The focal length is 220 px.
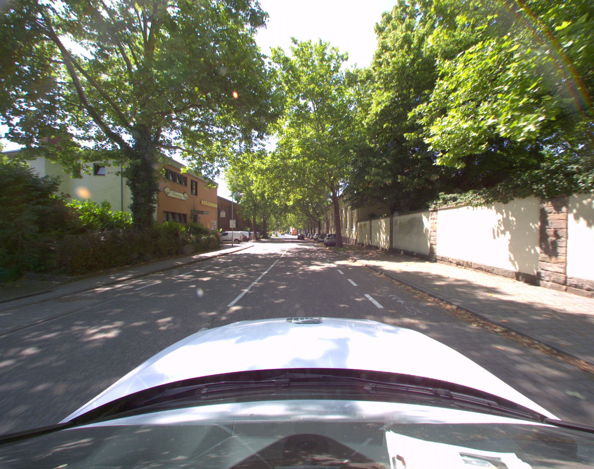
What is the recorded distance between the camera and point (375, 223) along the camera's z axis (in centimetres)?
2049

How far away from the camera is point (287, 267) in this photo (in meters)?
9.98

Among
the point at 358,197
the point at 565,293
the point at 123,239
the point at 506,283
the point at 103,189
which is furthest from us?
the point at 358,197

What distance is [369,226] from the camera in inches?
875

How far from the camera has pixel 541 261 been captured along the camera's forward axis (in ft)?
18.9

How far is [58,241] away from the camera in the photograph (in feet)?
23.5

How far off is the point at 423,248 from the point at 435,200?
265 cm

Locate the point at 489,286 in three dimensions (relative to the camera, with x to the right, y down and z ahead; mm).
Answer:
(4917, 1366, 5813)

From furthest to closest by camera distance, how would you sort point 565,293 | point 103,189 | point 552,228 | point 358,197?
1. point 358,197
2. point 103,189
3. point 552,228
4. point 565,293

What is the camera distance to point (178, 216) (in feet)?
65.9

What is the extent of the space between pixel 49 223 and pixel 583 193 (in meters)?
16.9

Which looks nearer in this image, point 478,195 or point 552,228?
point 552,228

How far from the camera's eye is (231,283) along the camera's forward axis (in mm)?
6849

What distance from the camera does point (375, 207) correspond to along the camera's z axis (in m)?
28.1

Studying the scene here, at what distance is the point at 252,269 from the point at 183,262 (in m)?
4.52

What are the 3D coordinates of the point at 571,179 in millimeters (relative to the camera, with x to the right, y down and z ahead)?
(6083, -1201, 4996)

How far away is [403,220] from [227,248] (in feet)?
50.3

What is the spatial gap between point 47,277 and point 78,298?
129 inches

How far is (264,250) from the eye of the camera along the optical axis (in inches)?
792

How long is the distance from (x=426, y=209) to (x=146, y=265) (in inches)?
548

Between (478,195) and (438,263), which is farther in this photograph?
(438,263)

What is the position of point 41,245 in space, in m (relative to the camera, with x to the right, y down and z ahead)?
(-8.88, 0.40, 7.59)
